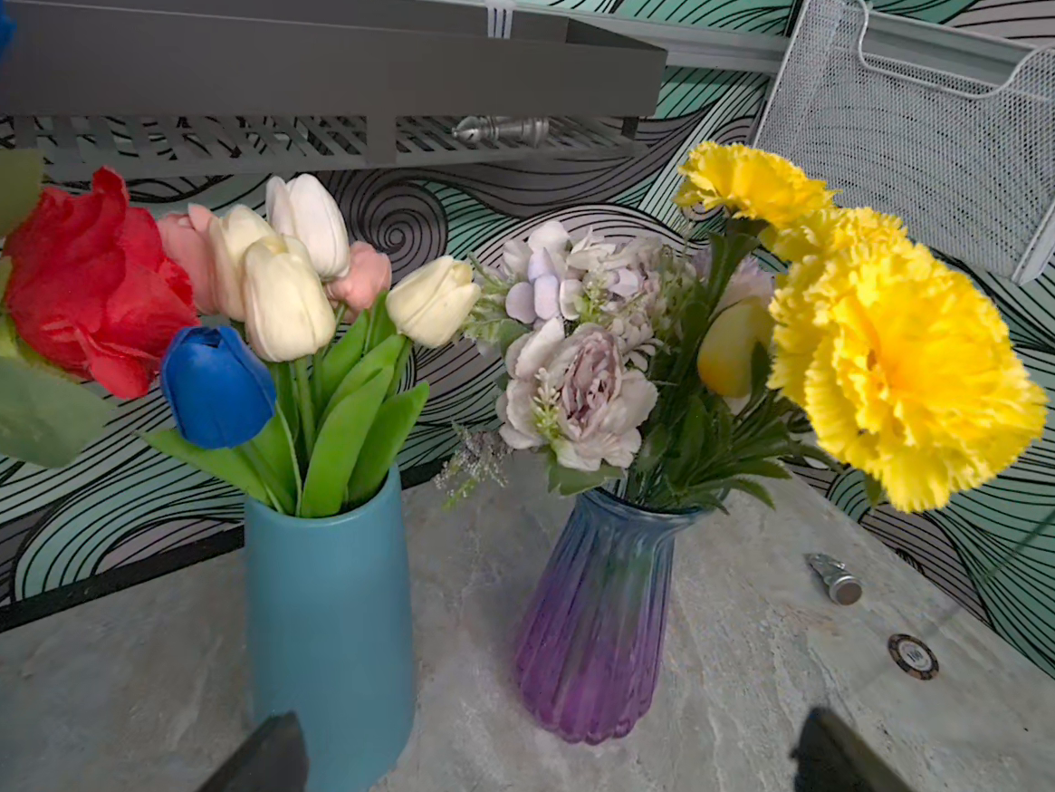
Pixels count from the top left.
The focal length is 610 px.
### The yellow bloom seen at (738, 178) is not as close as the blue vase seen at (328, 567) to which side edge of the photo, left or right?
Left

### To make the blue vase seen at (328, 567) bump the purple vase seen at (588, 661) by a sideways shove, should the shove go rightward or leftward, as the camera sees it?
Rightward

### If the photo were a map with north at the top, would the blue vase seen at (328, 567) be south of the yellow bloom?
Yes

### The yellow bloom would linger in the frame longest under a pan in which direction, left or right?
Right

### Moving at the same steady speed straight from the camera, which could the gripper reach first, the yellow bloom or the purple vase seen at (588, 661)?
The yellow bloom

